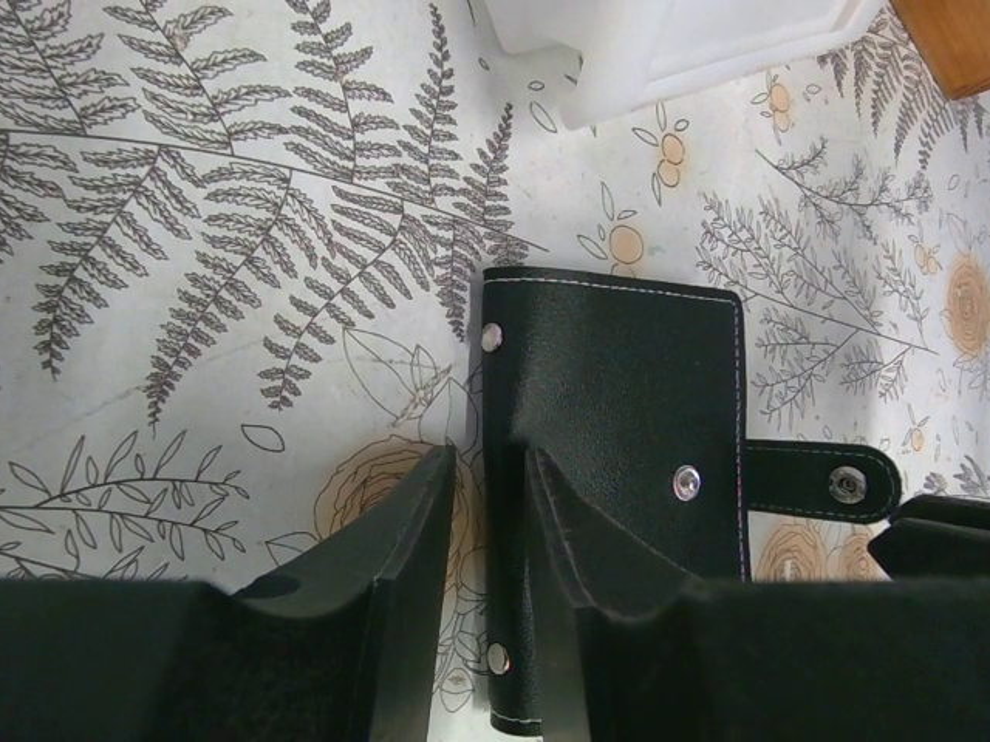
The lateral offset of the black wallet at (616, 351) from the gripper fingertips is 3.1 centimeters right.
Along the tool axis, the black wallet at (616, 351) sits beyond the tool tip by 2.8 centimeters.
